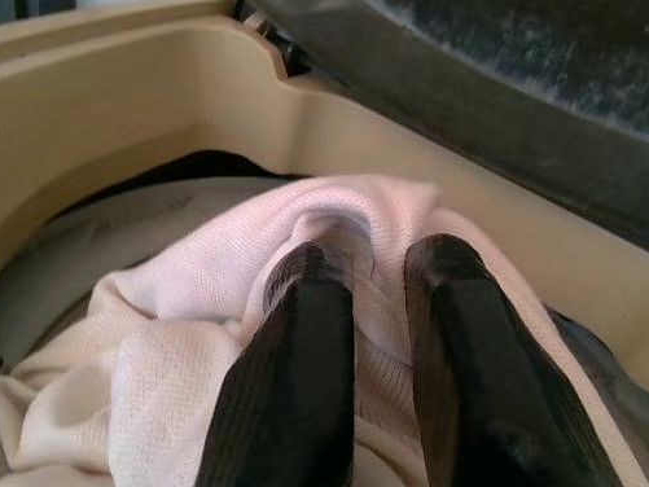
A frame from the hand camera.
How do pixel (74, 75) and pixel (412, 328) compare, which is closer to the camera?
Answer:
pixel (412, 328)
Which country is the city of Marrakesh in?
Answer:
Marrakesh is in Morocco.
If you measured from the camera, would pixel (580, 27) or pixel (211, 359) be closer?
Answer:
pixel (211, 359)
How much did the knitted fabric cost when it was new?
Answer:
Can't tell from the photo.
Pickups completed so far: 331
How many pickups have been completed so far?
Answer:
331 pickups
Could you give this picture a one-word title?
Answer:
Laundry
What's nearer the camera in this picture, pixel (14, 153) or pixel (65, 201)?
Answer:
pixel (14, 153)
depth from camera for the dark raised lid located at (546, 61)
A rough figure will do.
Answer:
278 millimeters
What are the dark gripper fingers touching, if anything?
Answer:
They are touching a pale pink and cream knitted cloth.
